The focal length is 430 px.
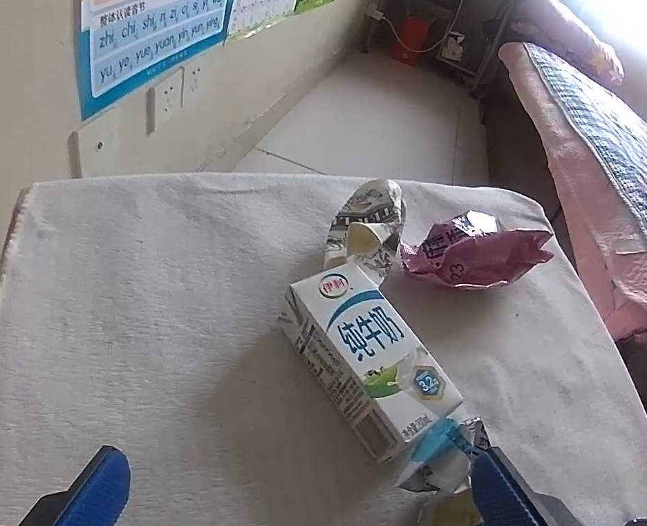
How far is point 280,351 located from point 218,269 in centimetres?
7.3

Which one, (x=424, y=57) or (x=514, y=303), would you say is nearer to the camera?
(x=514, y=303)

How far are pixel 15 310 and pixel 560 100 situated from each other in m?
1.262

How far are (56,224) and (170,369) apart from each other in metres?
0.152

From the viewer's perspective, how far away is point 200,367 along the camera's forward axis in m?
0.233

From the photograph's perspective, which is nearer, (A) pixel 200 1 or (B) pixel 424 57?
(A) pixel 200 1

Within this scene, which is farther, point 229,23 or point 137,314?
point 229,23

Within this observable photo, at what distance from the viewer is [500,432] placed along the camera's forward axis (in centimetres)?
25.7

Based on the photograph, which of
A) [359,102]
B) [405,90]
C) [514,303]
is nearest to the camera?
[514,303]

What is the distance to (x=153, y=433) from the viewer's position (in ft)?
0.651

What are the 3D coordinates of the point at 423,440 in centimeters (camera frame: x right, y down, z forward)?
(5.2, 8.8, 19.8)

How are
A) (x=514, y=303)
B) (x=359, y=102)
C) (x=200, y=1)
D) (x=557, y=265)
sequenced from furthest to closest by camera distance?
(x=359, y=102) → (x=200, y=1) → (x=557, y=265) → (x=514, y=303)

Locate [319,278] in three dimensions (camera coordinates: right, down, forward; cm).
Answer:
(-0.3, 0.9, 24.8)

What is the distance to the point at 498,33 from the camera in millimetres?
1817

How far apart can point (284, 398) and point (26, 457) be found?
5.96 inches

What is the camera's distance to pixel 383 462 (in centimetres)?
22.2

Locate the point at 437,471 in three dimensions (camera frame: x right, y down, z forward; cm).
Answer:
(5.7, 9.9, 18.4)

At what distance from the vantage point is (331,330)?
0.226m

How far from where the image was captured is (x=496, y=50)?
1.885 meters

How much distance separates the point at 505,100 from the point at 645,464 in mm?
1678

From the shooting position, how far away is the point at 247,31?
805 millimetres

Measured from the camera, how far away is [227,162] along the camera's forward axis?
40.36 inches

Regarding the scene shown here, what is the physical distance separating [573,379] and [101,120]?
615 mm
